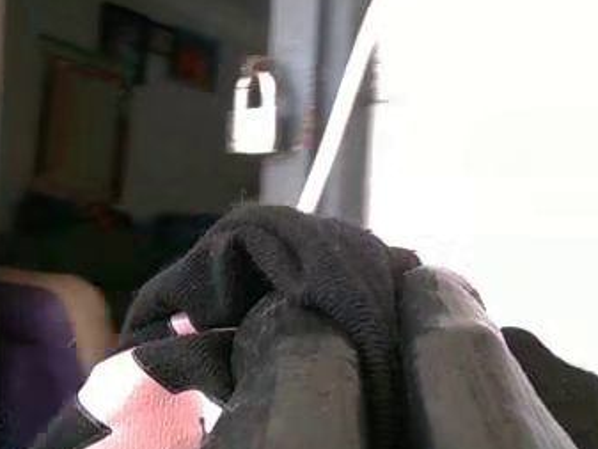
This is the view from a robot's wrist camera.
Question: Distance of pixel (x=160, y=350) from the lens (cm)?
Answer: approximately 10.0 cm

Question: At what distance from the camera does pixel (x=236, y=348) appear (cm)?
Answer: approximately 9.0 cm

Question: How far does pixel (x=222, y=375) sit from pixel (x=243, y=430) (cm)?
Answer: approximately 3.1 cm

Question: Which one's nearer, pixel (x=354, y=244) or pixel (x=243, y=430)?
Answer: pixel (x=243, y=430)

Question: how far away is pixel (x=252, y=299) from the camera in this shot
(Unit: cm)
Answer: approximately 9.5 cm

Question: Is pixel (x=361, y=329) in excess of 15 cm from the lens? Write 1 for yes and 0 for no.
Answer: 0

